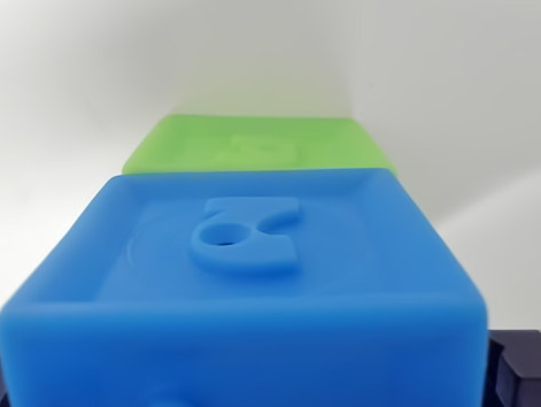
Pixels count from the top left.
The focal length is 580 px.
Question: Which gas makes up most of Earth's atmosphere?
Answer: Nitrogen

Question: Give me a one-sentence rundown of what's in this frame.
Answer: A blue plastic block with a raised symbol on its top face sits close to the camera, with a green block behind it against a pale, blurry background.

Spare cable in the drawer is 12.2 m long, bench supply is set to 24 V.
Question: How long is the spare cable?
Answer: 12.2 m

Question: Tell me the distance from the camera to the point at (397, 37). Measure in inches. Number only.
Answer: 6.1

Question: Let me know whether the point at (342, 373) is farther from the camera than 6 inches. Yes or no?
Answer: No.

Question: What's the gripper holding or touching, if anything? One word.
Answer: Block

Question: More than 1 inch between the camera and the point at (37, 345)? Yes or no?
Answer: Yes.

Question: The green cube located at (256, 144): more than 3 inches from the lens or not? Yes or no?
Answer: Yes.

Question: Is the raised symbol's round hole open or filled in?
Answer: Open

